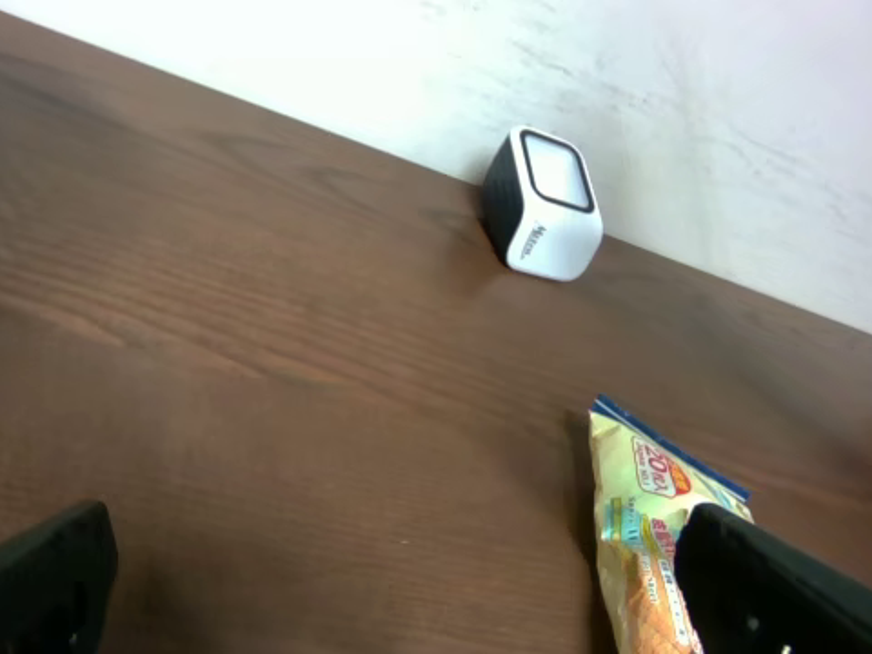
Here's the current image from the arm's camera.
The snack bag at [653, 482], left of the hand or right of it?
For the snack bag at [653, 482], it's right.
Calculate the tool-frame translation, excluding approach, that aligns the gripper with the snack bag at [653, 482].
Go 5.6 in right and 5.7 in down.
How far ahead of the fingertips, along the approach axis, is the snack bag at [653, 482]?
That'd be 7.1 in.
